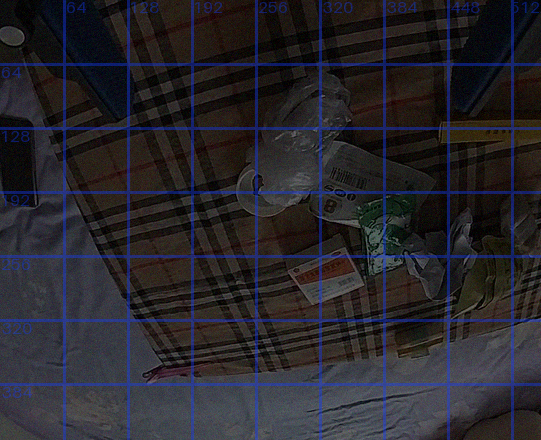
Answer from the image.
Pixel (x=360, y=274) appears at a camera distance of 30.8 cm.
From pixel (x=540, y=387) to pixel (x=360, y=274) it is 104.9 cm.
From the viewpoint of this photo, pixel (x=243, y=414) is 89.9 cm away.
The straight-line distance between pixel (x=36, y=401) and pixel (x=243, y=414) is 61.6 cm.
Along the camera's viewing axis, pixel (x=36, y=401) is 88.6 cm out.
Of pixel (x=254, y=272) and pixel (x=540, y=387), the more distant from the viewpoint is pixel (x=540, y=387).
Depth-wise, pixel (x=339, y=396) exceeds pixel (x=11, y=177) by 30.8 cm.
